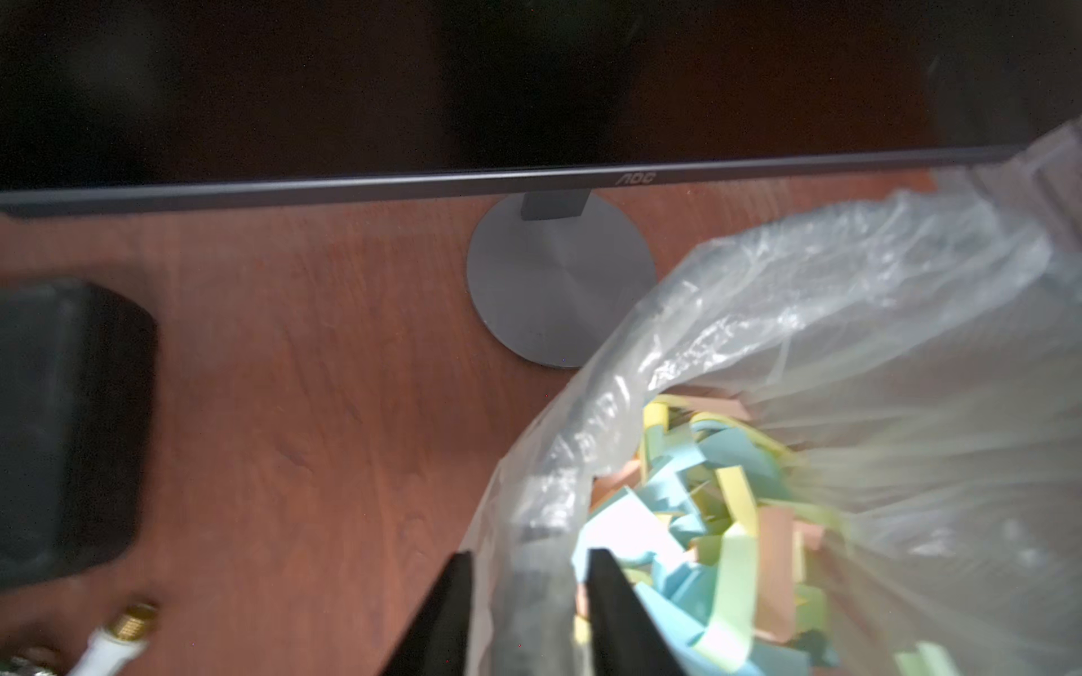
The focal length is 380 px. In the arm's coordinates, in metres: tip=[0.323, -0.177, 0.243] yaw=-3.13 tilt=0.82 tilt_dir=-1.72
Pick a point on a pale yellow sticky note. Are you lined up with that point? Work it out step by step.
Pale yellow sticky note: at (738, 496)
Spot straight below the gripper: (534, 557)
Gap right in the image: about 0.119 m
Gap up in the image: about 0.010 m
Image right, in the arm's axes = (cos(yaw), sin(yaw)) = (cos(-3.13), sin(-3.13)) = (-1.000, -0.012)
Image up, in the arm's axes = (-sin(yaw), cos(yaw)) = (0.012, -1.000)
Move = gap right * image right + gap up * image up = 0.119 * (-1.000, -0.012) + 0.010 * (0.012, -1.000) = (-0.119, -0.011) m
Target = tip + move = (0.323, -0.177) + (-0.119, -0.011) = (0.204, -0.188) m
Length of the move = sqrt((-0.119)^2 + (-0.011)^2) = 0.120 m
Lined up (within 0.02 m)? 0.120 >= 0.02, so no
